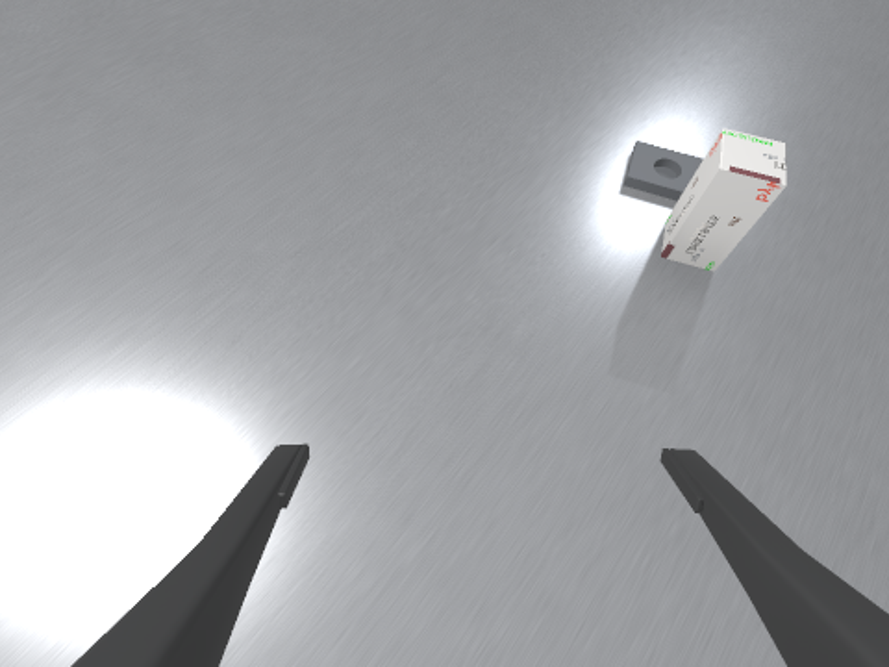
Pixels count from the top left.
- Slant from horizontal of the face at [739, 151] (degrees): 0
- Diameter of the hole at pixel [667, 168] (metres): 0.020
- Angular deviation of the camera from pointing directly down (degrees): 29
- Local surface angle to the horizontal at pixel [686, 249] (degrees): 90
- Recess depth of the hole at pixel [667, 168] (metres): 0.007
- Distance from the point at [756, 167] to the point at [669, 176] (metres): 0.106
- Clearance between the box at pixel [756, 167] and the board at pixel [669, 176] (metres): 0.021
